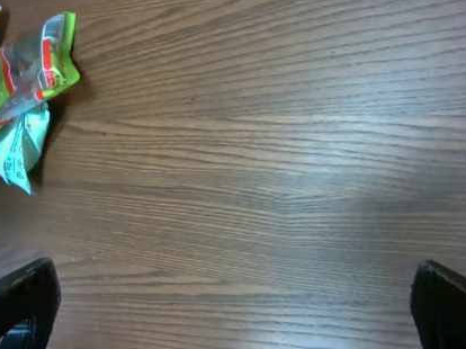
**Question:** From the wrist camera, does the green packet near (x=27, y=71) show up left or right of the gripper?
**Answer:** left

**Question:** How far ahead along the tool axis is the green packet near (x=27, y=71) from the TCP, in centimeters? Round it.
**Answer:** It's 34 cm.

